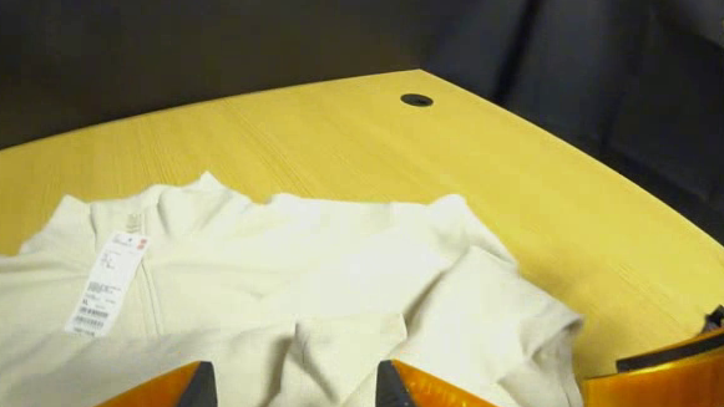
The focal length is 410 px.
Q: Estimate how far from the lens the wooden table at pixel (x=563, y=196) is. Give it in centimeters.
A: 45.7
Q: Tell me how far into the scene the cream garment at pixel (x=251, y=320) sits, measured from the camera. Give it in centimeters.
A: 26.8
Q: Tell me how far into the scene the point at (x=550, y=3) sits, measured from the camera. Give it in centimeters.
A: 54.9
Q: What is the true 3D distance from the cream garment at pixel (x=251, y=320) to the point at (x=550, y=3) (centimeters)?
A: 69.2
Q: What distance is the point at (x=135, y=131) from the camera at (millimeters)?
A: 462
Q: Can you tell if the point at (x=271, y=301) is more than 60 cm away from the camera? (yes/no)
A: No
